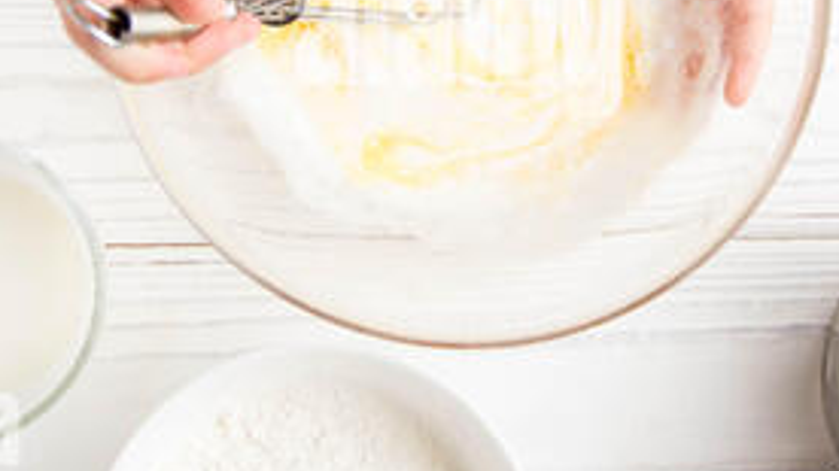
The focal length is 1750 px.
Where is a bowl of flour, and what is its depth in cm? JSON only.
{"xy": [314, 436], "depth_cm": 53.2}
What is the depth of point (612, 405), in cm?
54.4
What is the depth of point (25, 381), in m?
0.521
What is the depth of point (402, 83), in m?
0.504
